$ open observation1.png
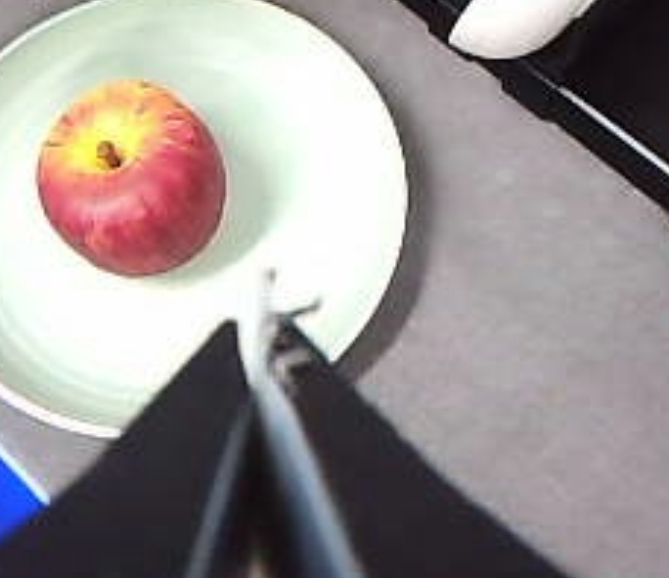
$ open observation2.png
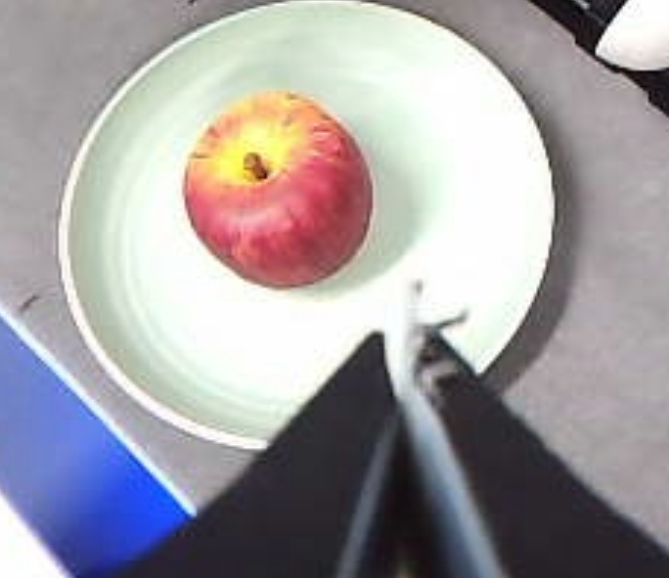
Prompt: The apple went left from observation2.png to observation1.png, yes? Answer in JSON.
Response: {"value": "yes"}

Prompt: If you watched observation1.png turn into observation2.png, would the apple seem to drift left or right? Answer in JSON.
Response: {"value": "right"}

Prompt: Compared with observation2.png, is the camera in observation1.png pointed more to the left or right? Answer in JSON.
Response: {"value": "right"}

